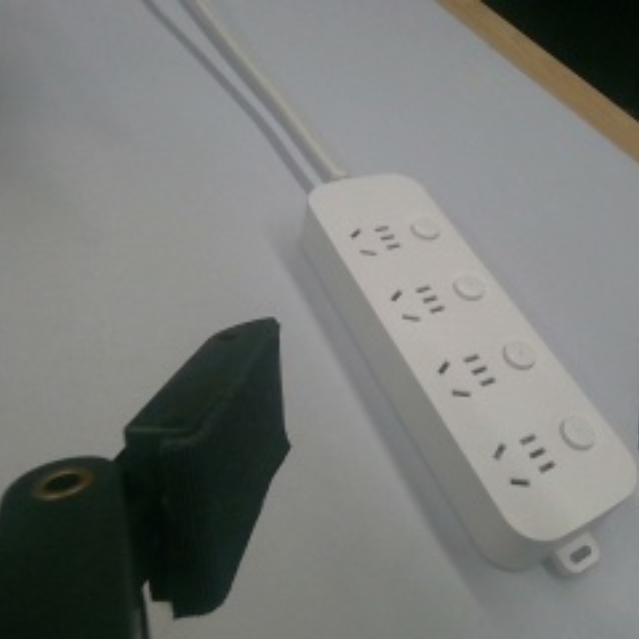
1. Relative to the white power strip seen at (x=531, y=461), is steering to the left a move away from or toward it?
away from
2. Moving the white power strip seen at (x=531, y=461) the least distance sideways to touch a side border, which border, left or right, would it touch?
right
